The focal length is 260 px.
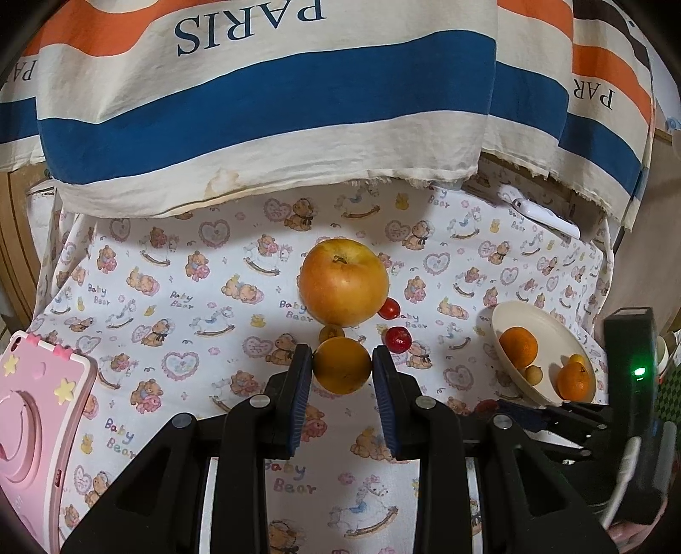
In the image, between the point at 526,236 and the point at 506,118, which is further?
the point at 526,236

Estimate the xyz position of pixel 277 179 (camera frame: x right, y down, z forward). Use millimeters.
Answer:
(-46, -79, 181)

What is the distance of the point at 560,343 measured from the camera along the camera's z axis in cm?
28.3

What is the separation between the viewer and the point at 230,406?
0.567 feet

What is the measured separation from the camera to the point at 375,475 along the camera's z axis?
0.484 ft

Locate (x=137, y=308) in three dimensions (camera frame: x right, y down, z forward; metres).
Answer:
(-0.236, 0.028, 0.239)

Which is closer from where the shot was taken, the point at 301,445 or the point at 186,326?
the point at 301,445

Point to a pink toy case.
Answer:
[33, 426]

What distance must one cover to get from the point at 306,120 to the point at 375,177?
0.219ft

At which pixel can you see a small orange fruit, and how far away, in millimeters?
[341,365], 116 millimeters

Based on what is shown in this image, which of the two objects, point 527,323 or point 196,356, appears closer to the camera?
point 196,356

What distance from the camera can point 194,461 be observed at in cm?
5.4

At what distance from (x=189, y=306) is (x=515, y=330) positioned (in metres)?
0.361

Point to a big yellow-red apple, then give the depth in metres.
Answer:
(342, 282), 0.220 metres

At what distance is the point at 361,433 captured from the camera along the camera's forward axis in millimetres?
176

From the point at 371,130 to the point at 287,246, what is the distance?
158 mm

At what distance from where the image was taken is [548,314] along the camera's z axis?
311 millimetres

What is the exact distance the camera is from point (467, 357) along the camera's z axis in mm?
259

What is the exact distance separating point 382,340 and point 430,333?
63 mm

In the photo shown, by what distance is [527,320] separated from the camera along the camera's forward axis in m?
0.315
